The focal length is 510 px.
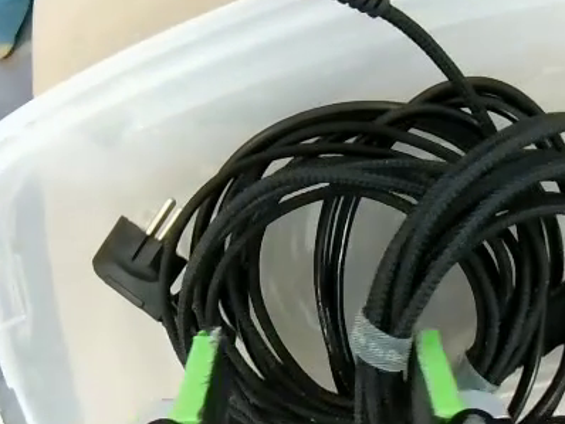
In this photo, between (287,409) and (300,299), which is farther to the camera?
(300,299)

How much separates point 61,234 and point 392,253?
0.492 ft

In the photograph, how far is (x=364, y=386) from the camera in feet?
0.475

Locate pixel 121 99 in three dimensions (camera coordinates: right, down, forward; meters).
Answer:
(-0.048, -0.033, 0.146)

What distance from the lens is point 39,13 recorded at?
0.897ft

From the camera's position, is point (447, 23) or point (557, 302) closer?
point (447, 23)

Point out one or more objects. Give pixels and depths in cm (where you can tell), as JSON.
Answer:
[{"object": "power plug", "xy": [136, 257], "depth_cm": 21.3}, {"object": "clear plastic bin", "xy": [36, 203]}]

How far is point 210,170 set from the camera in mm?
221

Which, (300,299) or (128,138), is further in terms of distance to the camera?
(300,299)

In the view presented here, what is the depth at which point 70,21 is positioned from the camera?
0.874 feet

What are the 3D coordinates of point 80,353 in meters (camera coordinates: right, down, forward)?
(-0.096, 0.066, 0.225)

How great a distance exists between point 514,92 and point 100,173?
163mm

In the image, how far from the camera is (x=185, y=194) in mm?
227

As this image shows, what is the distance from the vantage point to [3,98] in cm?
135.3

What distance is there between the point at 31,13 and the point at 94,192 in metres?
1.397

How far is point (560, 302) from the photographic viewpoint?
17.4cm

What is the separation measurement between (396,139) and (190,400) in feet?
0.368

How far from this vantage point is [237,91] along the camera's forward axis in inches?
6.68
